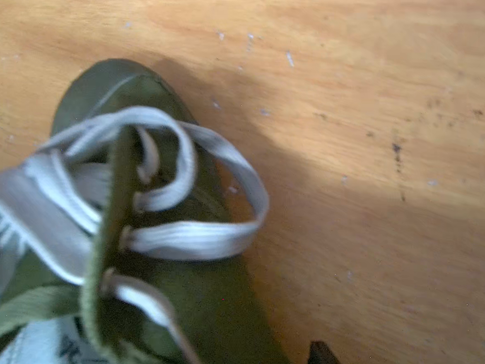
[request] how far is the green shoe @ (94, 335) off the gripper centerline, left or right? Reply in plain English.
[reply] Taken left-right from the claw, the green shoe @ (94, 335) is located 37 mm left.
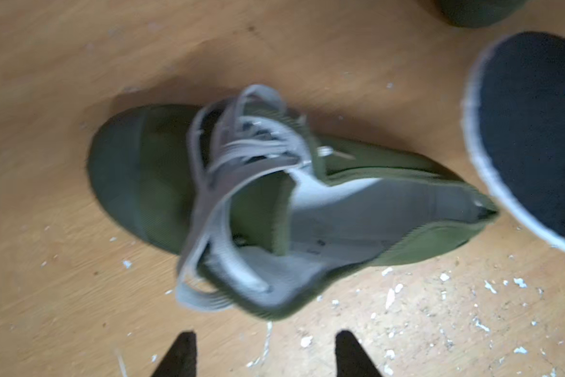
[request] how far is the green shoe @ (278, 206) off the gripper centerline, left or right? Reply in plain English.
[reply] Taken left-right from the claw, the green shoe @ (278, 206) is located 11 mm right.
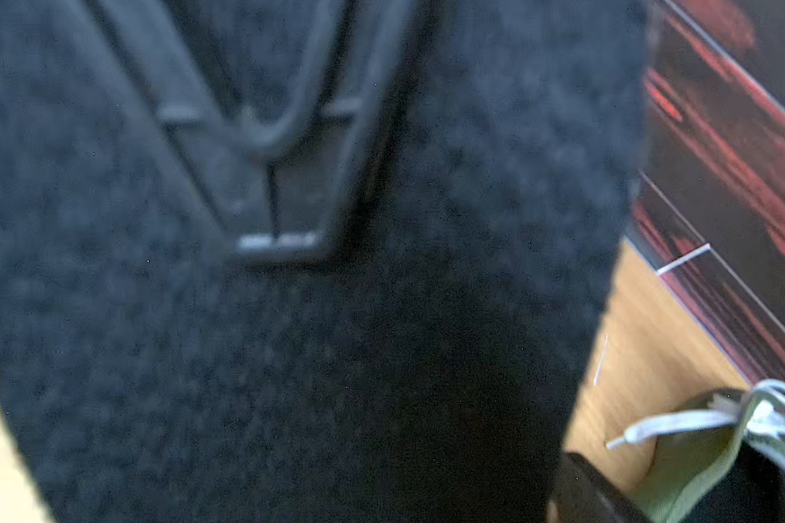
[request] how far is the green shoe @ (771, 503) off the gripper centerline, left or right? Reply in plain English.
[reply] Taken left-right from the claw, the green shoe @ (771, 503) is located 278 mm right.
